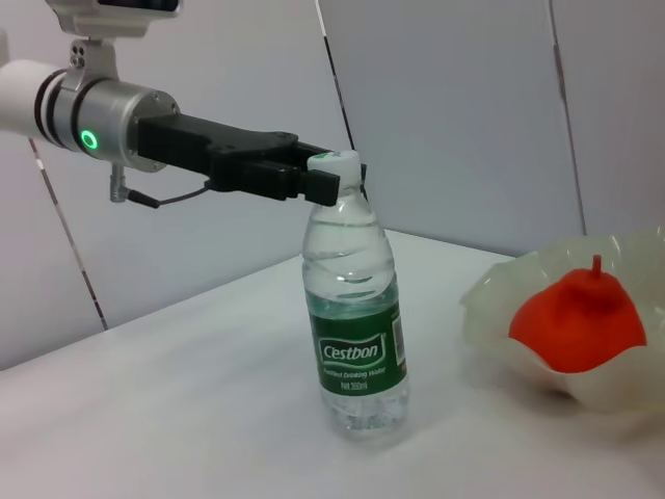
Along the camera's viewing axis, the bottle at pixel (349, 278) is 38.7 cm out.
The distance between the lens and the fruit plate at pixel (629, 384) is 36.0 cm.
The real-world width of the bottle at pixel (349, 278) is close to 5.9 cm.
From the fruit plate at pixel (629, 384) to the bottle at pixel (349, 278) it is 17.1 cm.
